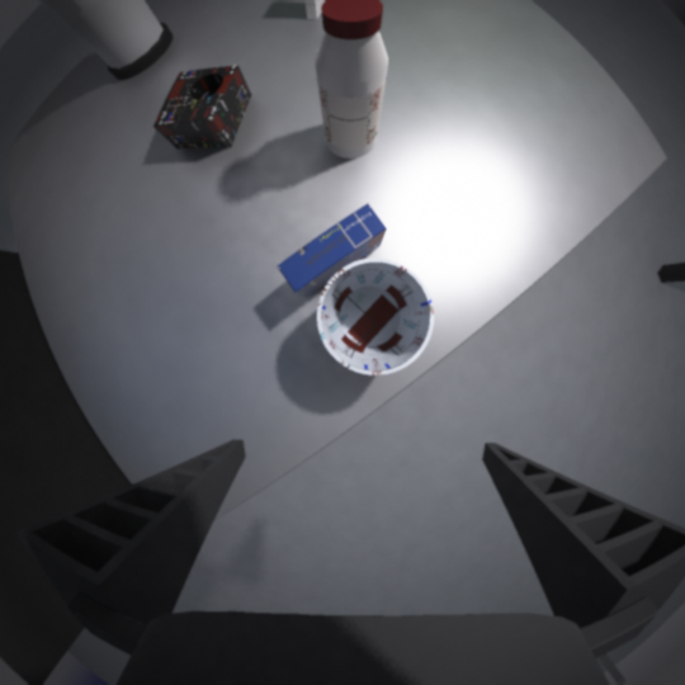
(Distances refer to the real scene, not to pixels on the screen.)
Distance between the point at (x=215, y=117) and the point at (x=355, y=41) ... 0.13 metres
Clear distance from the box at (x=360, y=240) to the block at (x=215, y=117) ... 0.13 metres
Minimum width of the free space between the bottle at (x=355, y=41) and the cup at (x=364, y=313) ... 0.10 metres
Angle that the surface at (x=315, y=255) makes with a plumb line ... 90 degrees
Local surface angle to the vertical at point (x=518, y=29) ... 90 degrees
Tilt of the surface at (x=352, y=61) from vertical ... 17 degrees
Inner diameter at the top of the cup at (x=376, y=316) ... 0.06 metres
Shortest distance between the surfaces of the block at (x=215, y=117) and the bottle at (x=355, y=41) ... 0.08 metres
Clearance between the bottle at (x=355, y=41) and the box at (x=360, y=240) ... 0.06 metres
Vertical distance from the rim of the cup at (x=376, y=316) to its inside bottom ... 0.07 metres
